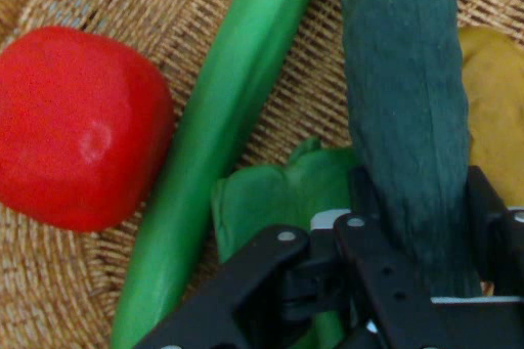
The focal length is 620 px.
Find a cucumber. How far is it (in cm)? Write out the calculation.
Position in the image: (402, 81)
Edges: (348, 95), (463, 87)
Size in the image = √((463 - 348)² + (95 - 87)²) = 115 px
Physical size ≈ 3.4 cm
Depth = focal length × physical size / size in the image = 620 × 3.4 / 115 = 18.3 cm
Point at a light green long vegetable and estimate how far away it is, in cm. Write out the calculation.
Position in the image: (237, 126)
Edges: (181, 117), (243, 144)
Size in the image = √((243 - 181)² + (144 - 117)²) = 68 px
Physical size ≈ 2.9 cm
Depth = focal length × physical size / size in the image = 620 × 2.9 / 68 = 26.4 cm
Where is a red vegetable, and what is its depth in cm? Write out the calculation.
Position in the image: (76, 126)
Edges: (46, 223), (102, 35)
Size in the image = √((102 - 46)² + (223 - 35)²) = 196 px
Physical size ≈ 7.6 cm
Depth = focal length × physical size / size in the image = 620 × 7.6 / 196 = 24.0 cm
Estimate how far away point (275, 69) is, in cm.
28.2
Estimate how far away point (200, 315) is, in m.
0.115
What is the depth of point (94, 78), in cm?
23.1
